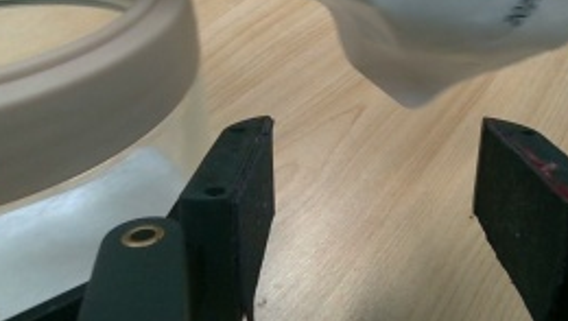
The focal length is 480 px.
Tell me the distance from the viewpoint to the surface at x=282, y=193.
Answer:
17.8 cm
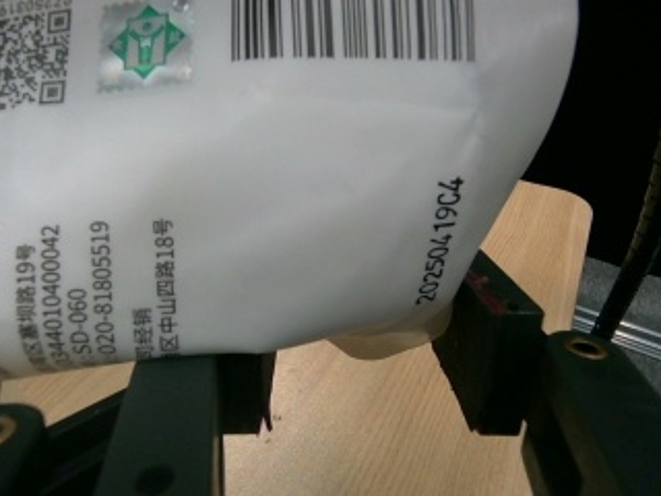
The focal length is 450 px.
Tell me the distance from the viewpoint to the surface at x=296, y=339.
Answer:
6.6 cm
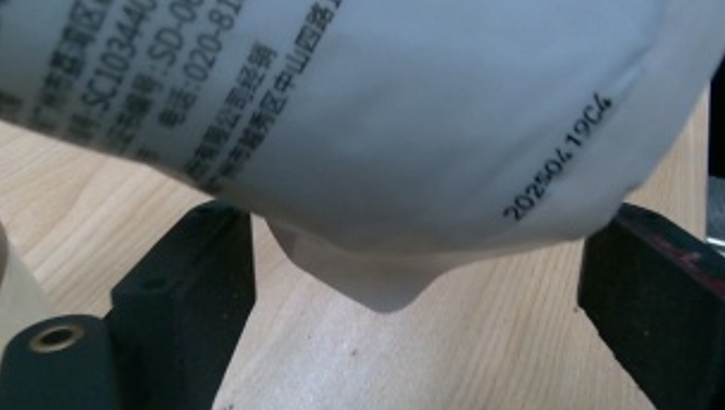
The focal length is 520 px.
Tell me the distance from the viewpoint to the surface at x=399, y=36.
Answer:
5.6 cm
